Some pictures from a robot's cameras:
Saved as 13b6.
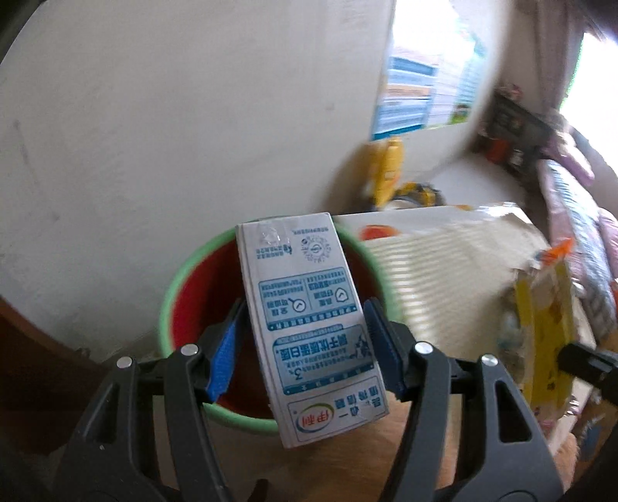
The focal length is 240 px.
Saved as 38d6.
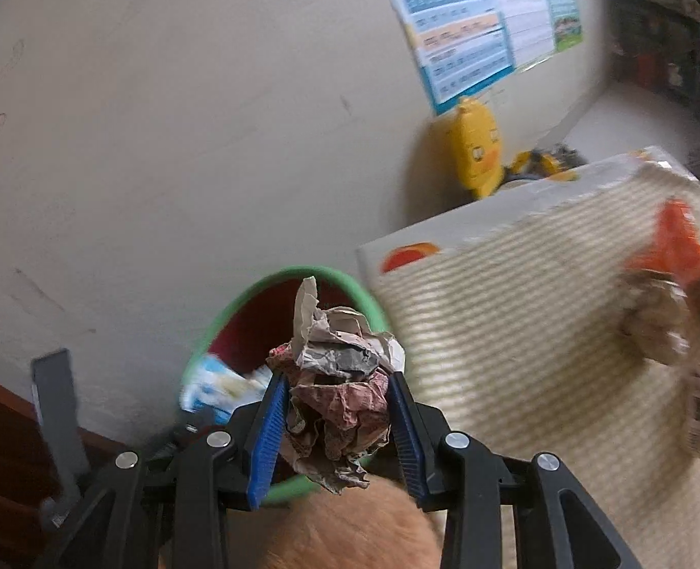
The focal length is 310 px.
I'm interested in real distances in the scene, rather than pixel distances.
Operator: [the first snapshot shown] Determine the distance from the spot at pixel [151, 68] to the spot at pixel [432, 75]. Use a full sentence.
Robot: Taking depth into account, the spot at pixel [151, 68] and the spot at pixel [432, 75] are 900 millimeters apart.
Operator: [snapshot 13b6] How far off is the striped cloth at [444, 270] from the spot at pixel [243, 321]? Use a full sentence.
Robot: The striped cloth at [444, 270] lies at a distance from the spot at pixel [243, 321] of about 299 millimeters.
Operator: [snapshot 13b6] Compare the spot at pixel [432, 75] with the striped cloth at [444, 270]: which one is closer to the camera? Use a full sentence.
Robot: Of the spot at pixel [432, 75] and the striped cloth at [444, 270], the lower depth value goes to the striped cloth at [444, 270].
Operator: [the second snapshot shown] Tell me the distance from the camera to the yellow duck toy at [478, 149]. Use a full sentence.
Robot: The estimated depth of the yellow duck toy at [478, 149] from the camera is 608 millimeters.
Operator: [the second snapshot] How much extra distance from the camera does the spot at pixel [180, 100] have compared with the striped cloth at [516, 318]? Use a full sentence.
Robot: The spot at pixel [180, 100] sits deeper in the scene than the striped cloth at [516, 318], by 91 millimeters.
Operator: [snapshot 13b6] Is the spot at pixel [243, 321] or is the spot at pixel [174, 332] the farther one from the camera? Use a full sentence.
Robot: Measured from the camera, the farther of the spot at pixel [243, 321] and the spot at pixel [174, 332] is the spot at pixel [174, 332].
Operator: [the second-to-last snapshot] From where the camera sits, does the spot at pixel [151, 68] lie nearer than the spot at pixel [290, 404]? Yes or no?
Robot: No.
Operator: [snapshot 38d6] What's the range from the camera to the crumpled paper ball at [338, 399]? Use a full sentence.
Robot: Along the camera's viewing axis, the crumpled paper ball at [338, 399] is 106 millimeters out.
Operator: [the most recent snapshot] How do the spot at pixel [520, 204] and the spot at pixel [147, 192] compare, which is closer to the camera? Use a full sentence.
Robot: Of the spot at pixel [520, 204] and the spot at pixel [147, 192], the shallower in depth is the spot at pixel [520, 204].
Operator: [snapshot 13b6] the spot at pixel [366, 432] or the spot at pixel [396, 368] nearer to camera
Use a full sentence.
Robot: Out of the spot at pixel [366, 432] and the spot at pixel [396, 368], closest to the camera is the spot at pixel [396, 368].
